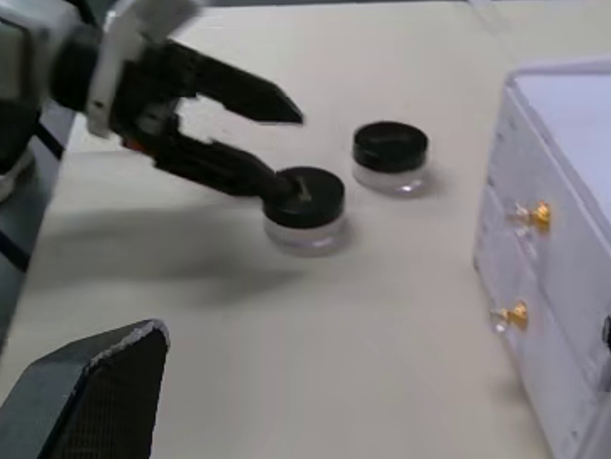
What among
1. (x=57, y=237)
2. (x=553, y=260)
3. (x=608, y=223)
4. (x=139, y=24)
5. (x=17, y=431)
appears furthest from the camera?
(x=57, y=237)

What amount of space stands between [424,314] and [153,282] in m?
0.153

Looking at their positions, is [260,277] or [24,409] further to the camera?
[260,277]

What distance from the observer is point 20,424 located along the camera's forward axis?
6.5 cm

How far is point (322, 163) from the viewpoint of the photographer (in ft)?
1.547

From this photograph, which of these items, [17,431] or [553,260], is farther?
[553,260]

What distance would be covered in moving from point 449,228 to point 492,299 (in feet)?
0.249

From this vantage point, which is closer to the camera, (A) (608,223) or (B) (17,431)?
(B) (17,431)

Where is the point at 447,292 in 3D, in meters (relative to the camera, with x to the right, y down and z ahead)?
(0.080, 0.035, 0.362)

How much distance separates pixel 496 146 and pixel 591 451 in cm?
15.5

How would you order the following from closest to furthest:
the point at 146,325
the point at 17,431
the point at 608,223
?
the point at 17,431, the point at 146,325, the point at 608,223

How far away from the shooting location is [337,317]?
1.148ft

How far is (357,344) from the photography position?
1.095ft

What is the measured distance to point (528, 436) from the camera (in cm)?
28.9

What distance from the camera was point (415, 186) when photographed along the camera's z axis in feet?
1.475

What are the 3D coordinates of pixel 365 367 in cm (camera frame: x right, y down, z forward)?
(3.0, 6.8, 32.1)

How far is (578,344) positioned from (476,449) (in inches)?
2.89

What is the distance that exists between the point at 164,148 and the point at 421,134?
0.179 m

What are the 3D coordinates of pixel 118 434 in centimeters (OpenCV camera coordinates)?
(-2.2, 2.4, 7.8)

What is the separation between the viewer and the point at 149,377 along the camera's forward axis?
0.296ft

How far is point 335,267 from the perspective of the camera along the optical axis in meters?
0.383

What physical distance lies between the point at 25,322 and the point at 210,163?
13.0 centimetres

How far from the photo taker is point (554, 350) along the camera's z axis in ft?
0.882
